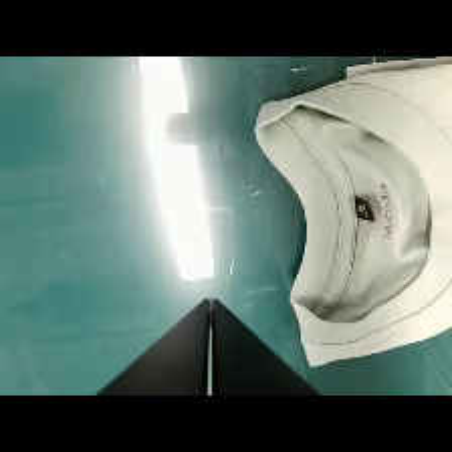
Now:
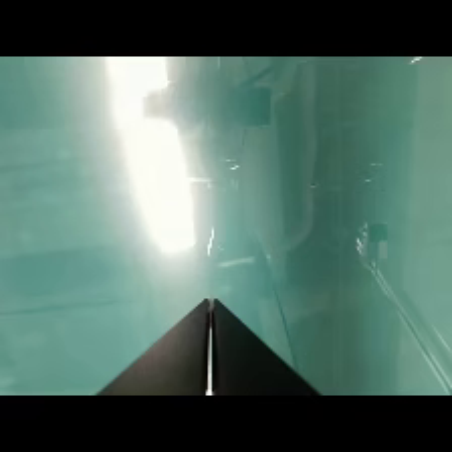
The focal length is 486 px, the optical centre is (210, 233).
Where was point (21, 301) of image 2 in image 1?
[59, 315]
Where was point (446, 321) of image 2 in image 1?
out of view
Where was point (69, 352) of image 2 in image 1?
[101, 364]
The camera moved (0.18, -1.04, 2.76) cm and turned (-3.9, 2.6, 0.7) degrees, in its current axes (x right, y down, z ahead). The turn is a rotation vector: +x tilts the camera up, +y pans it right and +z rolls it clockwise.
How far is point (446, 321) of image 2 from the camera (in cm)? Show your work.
Same point in image 1: out of view, so can't triangulate
Depth by eye ≈ 35.9 cm
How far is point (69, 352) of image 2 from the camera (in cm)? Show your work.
Same point in image 1: (101, 364)
Lens distortion: small
Without the rotation = (101, 364) rotated by (3.9, -2.6, -0.7) degrees = (81, 332)
Disparity in y = 332 − 352 = -20 px
Pixels from centre = 332 − 233 = 99 px
Depth = (focal length × move down − pixels from centre × move ahead) ÷ disparity = (486 × (-1.04) − 99 × 2.76) ÷ (-20) = (-505.44 − 273.24) ÷ (-20) = -778.68 ÷ (-20) = 38.9 cm
